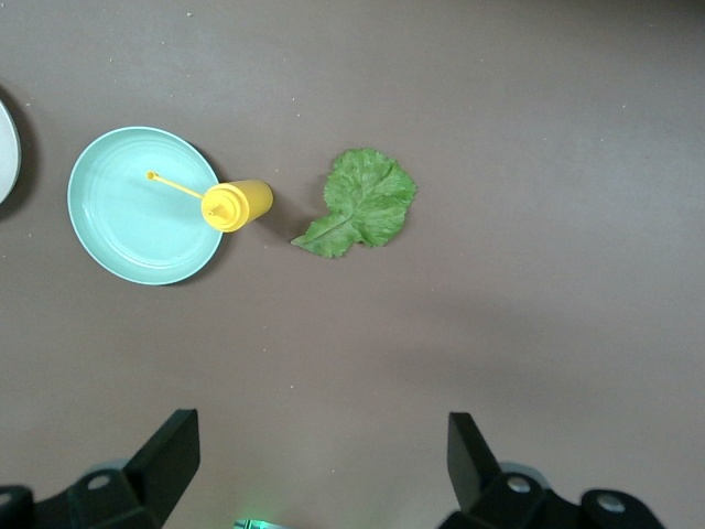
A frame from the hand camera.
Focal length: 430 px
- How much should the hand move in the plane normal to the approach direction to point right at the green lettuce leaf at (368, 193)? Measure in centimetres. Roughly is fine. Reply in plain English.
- To line the gripper up with the green lettuce leaf at (368, 193) in its own frame, it should move 3 centimetres to the right and 11 centimetres up.
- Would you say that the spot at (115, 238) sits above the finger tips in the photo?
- Yes.
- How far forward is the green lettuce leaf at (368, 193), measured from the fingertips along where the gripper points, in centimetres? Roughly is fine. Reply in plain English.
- The forward offset of the green lettuce leaf at (368, 193) from the gripper's fingertips along the tool axis is 40 centimetres.
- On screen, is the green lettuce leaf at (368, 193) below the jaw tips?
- No.
